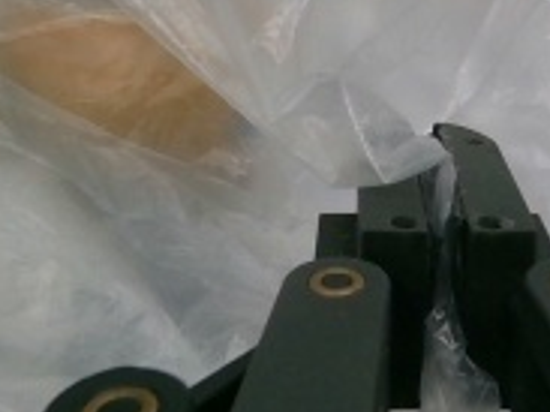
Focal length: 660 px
> From the viewpoint of this shot, is pixel (518,395) under 50 mm away?
(1) Yes
(2) No
(2) No
> Any idea how far pixel (512,239) is from pixel (461,296)? No need to be exact.
10 mm
> Judging from the image, how far is pixel (332,311) from pixel (518,395)?
(1) 25 mm
(2) 53 mm
(1) 25 mm
